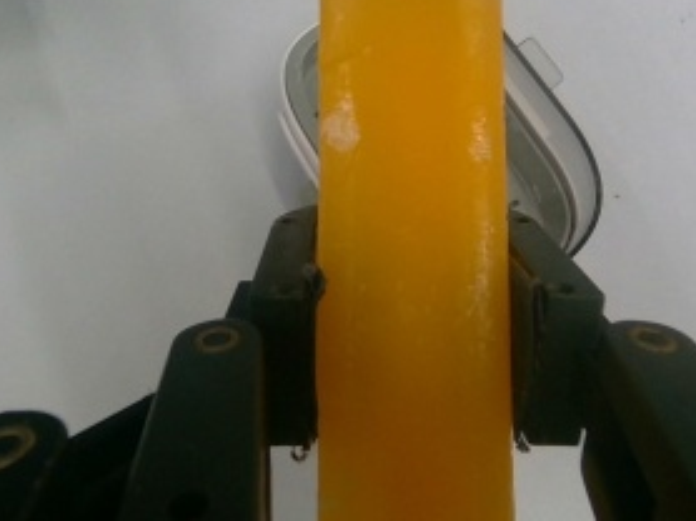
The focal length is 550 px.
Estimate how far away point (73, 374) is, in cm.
22.2
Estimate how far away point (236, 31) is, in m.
0.262
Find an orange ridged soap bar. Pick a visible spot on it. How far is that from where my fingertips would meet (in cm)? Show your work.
Where the fingertips would meet: at (397, 251), depth ≈ 11.2 cm
Orange ridged soap bar: at (411, 329), depth ≈ 8.1 cm
Forward = object depth - fingertip depth = 8.1 - 11.2 = -3.1 cm
Right of the fingertips ≈ 0.0 cm
Down from the fingertips ≈ 1.0 cm
Straight-line distance = √(forward² + right² + down²) = √((-3.1)² + 0.0² + 1.0²) = 3.3 cm
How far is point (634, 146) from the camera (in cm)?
24.8
